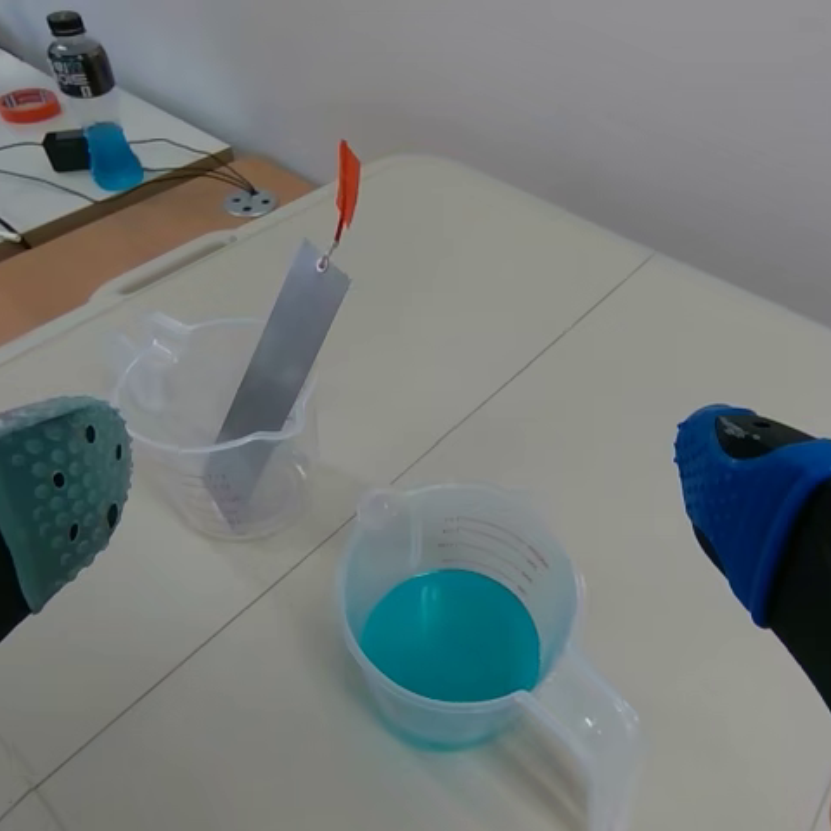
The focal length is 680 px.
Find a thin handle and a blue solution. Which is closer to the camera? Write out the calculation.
Thin handle: pixel (577, 702), depth ≈ 30.7 cm
Blue solution: pixel (115, 165), depth ≈ 96.8 cm
Compare the depths: 30.7 < 96.8
Closer to the camera: thin handle
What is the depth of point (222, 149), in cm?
106.2
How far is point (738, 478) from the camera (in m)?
0.095
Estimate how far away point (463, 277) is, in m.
0.528
